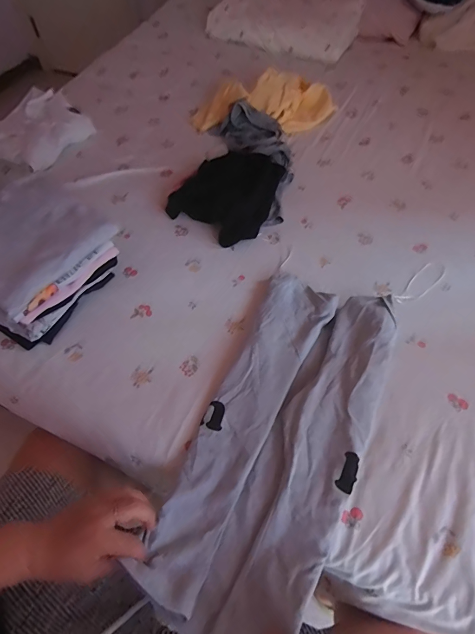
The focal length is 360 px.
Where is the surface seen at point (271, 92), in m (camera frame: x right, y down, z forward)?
(0.084, -0.569, 0.936)

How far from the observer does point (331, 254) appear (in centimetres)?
74.2

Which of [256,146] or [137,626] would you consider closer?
[137,626]

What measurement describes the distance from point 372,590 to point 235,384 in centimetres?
30.7

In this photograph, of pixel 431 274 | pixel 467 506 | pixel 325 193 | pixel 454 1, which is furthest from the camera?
pixel 454 1

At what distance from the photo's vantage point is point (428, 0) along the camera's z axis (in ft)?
3.95

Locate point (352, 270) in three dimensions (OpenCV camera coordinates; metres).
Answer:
(0.221, -0.089, 0.716)

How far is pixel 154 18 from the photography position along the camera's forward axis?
1.28m

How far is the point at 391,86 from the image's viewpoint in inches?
42.39

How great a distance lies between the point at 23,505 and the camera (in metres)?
0.48

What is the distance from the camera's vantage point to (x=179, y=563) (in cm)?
41.4

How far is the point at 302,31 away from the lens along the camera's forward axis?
45.80 inches

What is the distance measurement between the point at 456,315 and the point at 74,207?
69.3 centimetres

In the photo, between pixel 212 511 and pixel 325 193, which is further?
pixel 325 193

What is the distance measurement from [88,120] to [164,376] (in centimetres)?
74.3

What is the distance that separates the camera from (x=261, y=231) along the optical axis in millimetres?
767

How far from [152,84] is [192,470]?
3.567 ft

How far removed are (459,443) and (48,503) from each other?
57.7 cm

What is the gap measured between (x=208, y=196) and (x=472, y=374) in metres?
0.58

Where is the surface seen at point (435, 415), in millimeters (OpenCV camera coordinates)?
(285, 144, 539)

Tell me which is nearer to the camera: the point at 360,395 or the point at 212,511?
the point at 212,511

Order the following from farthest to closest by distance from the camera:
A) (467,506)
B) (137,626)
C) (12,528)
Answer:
(467,506) → (137,626) → (12,528)

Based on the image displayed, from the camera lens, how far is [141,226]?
75.6cm
